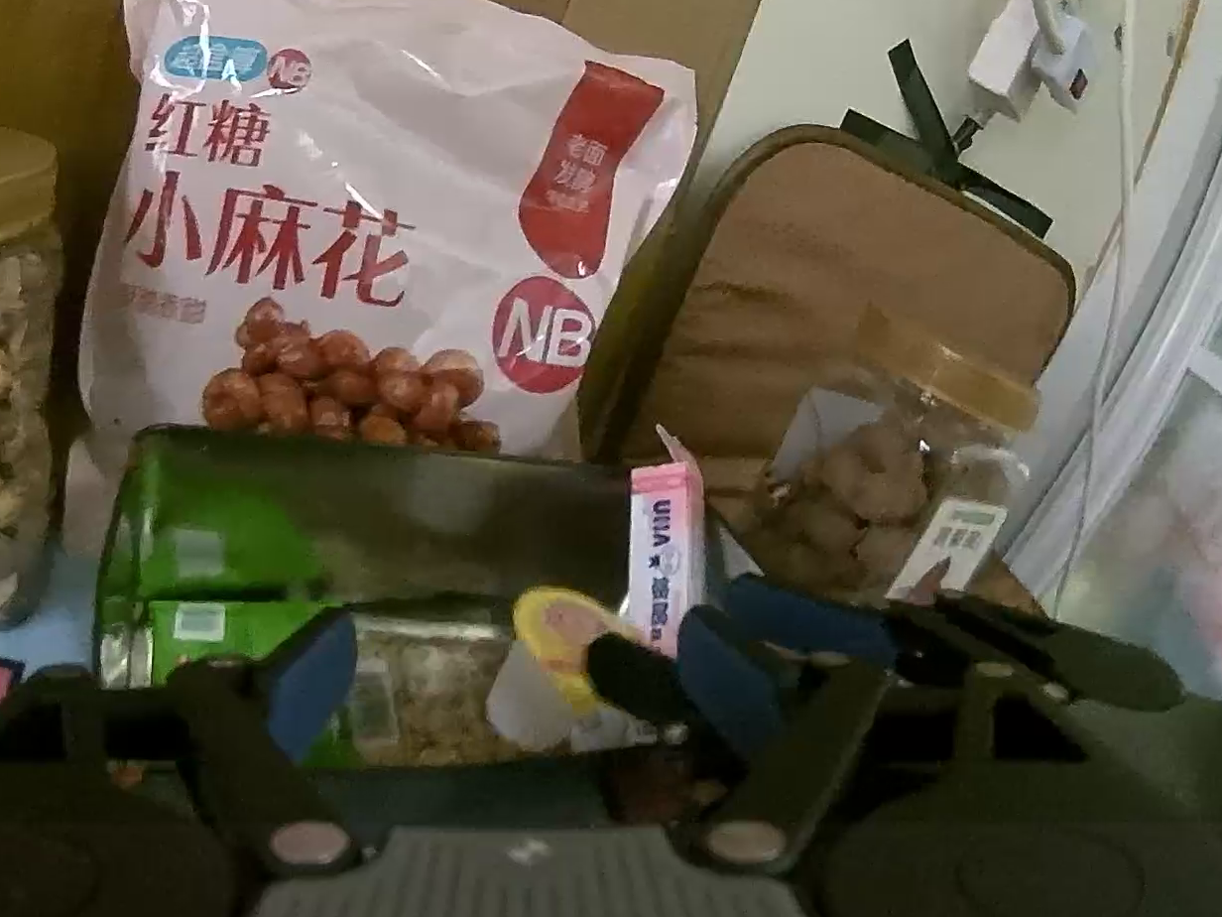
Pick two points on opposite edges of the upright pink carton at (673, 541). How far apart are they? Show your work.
True span ≈ 2.8 cm
Endpoints: (629, 538), (705, 544)
Span in pixels = sqrt((705 - 629)^2 + (544 - 538)^2) = 76 px
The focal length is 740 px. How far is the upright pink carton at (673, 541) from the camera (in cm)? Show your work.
Depth = focal length * true span / span in pixels = 740 * 2.8 / 76 = 27.3 cm
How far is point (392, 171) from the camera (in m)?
0.23
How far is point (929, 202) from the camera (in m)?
0.35
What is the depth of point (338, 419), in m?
0.24
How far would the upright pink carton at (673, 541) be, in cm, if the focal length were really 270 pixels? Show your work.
Depth = focal length * true span / span in pixels = 270 * 2.8 / 76 = 9.9 cm
